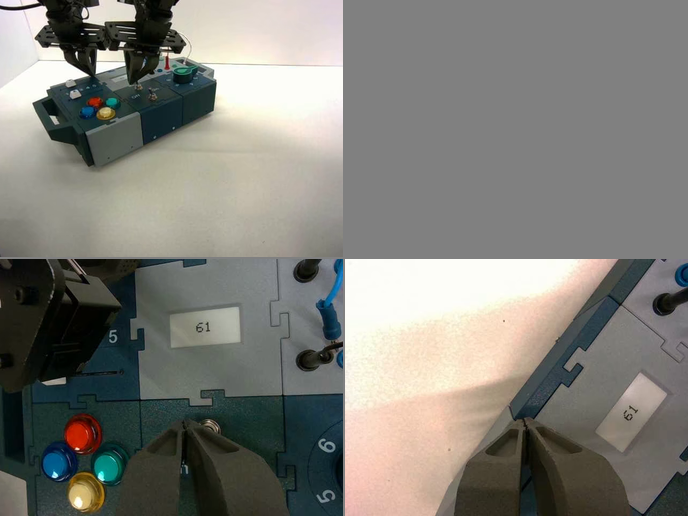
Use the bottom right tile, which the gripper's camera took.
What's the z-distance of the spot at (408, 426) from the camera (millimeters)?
Estimated at 225mm.
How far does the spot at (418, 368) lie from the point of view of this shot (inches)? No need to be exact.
About 9in from the camera.
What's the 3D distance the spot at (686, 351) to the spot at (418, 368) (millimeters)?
Close to 217mm.
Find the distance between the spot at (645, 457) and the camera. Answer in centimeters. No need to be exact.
Its depth is about 16cm.
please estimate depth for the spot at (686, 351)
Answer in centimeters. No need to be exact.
Somewhere near 16cm.
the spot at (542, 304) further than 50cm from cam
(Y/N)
N
